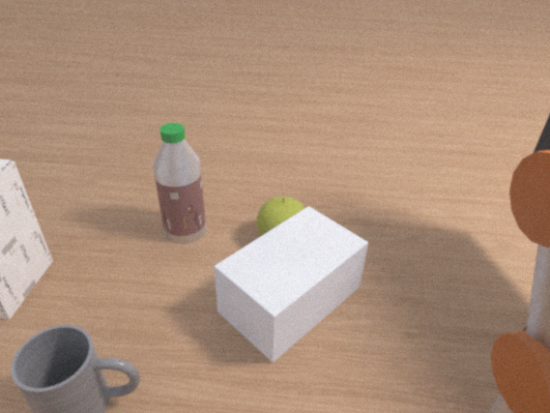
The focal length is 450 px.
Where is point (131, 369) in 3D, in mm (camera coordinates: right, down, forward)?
(-132, 150, 419)

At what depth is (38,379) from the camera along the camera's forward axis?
0.440 meters

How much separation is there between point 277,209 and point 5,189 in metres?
0.319

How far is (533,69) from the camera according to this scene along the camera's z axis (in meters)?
1.208

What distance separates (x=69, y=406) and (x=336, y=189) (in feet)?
1.625

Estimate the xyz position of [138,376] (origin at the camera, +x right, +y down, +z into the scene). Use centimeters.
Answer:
(-12.8, 16.0, 42.8)

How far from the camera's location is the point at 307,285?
478 mm

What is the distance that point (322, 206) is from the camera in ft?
2.341

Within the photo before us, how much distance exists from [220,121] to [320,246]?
1.608 feet

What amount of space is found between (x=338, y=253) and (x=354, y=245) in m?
0.025

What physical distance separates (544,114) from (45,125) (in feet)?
3.484

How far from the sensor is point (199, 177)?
1.957 ft

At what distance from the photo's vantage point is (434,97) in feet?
3.443

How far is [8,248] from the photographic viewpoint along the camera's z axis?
1.692 ft

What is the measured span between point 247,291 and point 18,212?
28.8 cm

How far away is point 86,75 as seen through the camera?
1.099 m

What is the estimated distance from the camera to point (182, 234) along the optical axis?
2.060ft

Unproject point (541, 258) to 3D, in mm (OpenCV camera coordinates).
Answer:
(158, 31, 265)
